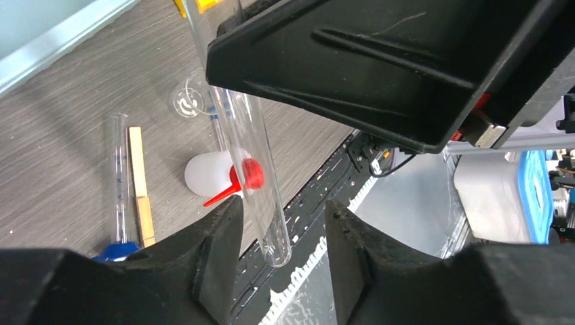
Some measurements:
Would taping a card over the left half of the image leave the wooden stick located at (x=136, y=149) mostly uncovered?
no
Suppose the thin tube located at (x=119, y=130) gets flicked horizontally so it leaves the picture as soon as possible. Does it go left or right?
left
